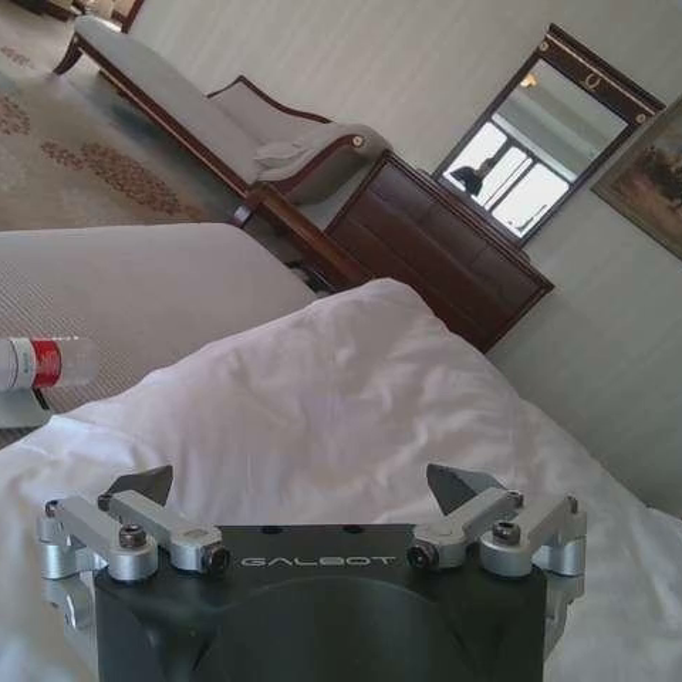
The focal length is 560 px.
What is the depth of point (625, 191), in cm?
308.4
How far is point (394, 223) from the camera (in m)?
3.117
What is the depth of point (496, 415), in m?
1.228
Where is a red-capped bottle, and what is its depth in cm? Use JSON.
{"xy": [0, 364], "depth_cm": 63.1}
